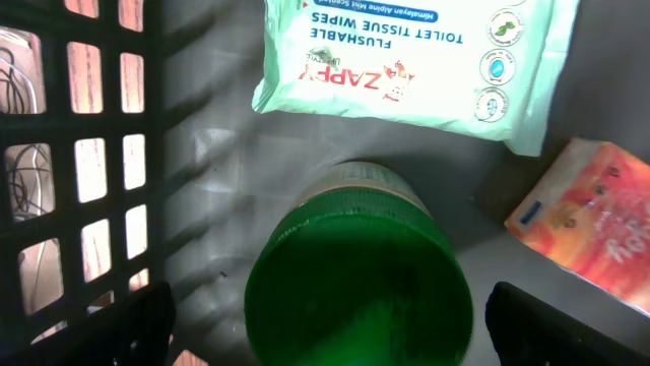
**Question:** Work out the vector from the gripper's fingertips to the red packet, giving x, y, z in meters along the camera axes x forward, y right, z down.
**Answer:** (0.041, 0.106, -0.018)

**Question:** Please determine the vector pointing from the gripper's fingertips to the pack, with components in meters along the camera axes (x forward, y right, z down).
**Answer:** (0.038, 0.046, -0.082)

